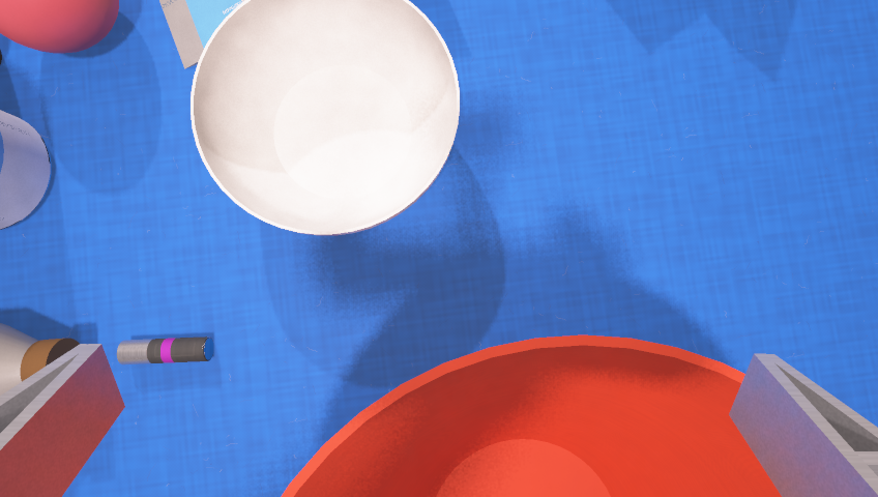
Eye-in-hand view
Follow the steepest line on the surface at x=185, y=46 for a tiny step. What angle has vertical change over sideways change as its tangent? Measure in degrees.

14 deg

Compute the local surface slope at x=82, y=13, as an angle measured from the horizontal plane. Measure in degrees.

77 deg

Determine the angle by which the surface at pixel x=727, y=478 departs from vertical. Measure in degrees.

28 deg

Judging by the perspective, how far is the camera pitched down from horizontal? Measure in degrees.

85 deg

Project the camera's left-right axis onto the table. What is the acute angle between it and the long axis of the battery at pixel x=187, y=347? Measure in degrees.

2 deg

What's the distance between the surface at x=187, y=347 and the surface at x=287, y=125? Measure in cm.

14.3cm

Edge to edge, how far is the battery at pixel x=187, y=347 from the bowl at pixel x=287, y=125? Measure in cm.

8.5cm

